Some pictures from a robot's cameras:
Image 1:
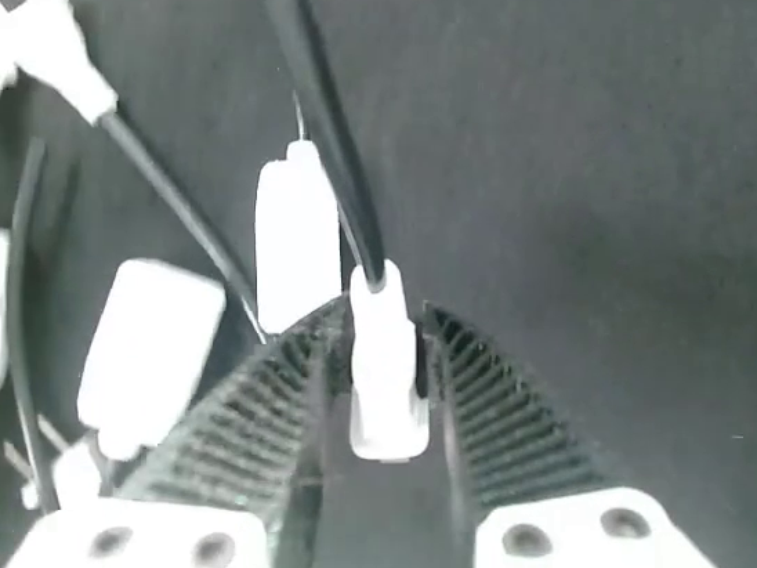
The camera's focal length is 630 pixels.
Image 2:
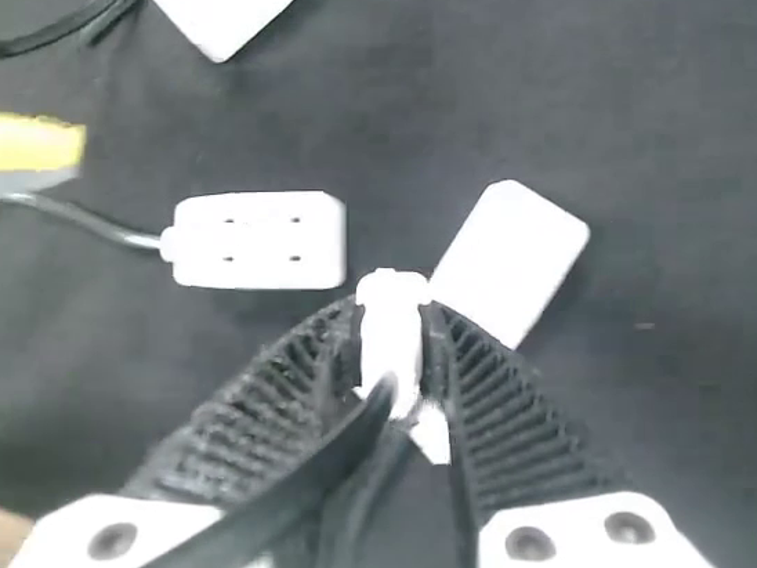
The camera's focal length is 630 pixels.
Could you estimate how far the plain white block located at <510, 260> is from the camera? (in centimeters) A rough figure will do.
18
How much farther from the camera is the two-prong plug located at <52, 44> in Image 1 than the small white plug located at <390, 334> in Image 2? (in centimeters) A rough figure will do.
8
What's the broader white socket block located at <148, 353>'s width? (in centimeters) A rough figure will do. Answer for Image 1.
3
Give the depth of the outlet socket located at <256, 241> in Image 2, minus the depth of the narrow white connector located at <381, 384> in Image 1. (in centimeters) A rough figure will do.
7
